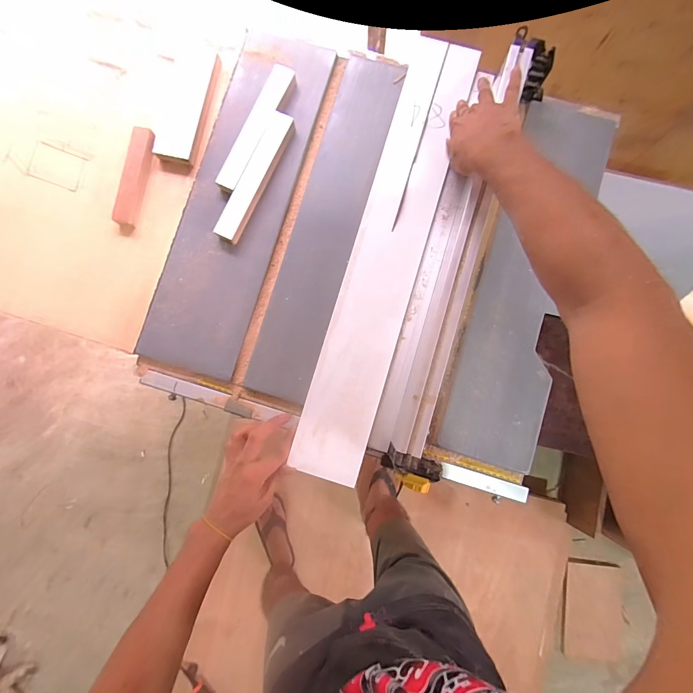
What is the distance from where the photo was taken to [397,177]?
20.39 inches

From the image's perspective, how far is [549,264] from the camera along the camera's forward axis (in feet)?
1.00

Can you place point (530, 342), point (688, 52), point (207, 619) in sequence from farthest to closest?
point (207, 619)
point (688, 52)
point (530, 342)

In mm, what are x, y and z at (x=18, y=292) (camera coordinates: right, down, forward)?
(-513, -84, 539)

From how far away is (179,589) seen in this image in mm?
398

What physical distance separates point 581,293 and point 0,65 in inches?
35.61

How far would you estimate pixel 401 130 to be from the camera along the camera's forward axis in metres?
0.52

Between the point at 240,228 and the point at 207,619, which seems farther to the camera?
the point at 207,619

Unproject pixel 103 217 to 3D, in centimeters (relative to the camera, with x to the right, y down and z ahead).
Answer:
(-38.0, -20.3, 54.0)

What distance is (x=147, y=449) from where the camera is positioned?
53.39 inches

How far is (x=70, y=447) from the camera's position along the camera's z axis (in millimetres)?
1365

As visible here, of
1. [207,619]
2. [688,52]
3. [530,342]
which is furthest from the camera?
[207,619]

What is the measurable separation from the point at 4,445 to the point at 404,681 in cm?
176.1

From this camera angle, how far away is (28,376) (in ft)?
4.56

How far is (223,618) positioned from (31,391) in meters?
1.15

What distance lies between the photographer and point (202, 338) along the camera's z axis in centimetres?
52.3

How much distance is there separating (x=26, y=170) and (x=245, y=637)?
4.882 ft

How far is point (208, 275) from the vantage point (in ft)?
1.75

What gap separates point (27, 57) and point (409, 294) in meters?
0.73

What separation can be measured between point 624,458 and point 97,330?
64.2cm

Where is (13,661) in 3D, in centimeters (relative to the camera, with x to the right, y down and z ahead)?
(-122.4, 115.7, 126.7)

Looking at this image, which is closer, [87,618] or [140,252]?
[140,252]

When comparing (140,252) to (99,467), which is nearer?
(140,252)
